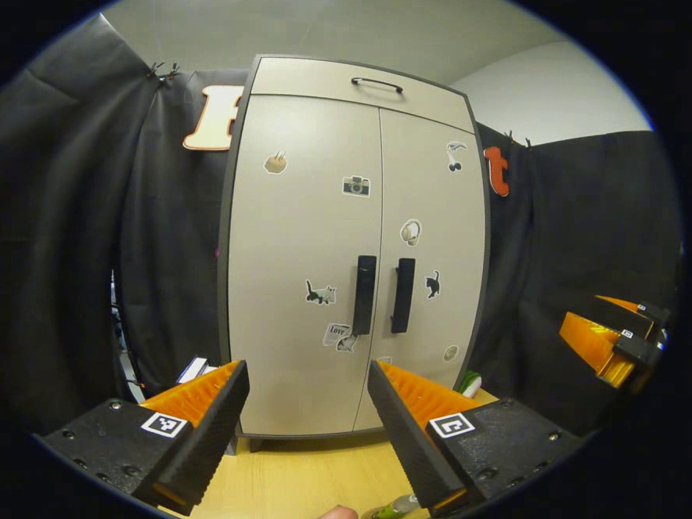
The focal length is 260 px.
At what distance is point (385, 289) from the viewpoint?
0.41m

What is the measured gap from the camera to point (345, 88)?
1.247 ft

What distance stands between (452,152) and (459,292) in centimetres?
31.4

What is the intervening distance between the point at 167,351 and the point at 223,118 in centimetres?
88.9

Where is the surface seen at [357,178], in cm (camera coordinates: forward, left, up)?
(38.3, -2.1, 14.8)

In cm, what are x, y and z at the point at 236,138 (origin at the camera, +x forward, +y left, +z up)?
(33.6, 17.2, 22.7)

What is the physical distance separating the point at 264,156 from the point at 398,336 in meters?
0.41

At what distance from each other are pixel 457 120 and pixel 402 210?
12.16 inches

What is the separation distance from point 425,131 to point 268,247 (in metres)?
0.39

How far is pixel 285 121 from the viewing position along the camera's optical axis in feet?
1.15

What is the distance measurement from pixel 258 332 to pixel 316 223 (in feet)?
0.70

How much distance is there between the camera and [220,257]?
342 mm

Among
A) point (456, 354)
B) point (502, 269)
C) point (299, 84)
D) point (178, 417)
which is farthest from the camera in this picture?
point (502, 269)

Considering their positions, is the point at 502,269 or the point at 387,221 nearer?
the point at 387,221

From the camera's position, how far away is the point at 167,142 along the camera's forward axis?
1.850 ft

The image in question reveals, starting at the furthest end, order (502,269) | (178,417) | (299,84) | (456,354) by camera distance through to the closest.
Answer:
(502,269) → (456,354) → (299,84) → (178,417)

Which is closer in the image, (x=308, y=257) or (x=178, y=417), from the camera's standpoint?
(x=178, y=417)

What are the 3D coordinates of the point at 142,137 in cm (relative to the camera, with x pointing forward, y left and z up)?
(50.6, 63.4, 45.1)

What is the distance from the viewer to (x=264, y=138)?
34.3cm

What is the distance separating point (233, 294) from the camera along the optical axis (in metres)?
0.35

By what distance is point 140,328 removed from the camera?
56.2 centimetres

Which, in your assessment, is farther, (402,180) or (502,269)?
(502,269)

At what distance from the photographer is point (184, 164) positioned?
23.43 inches
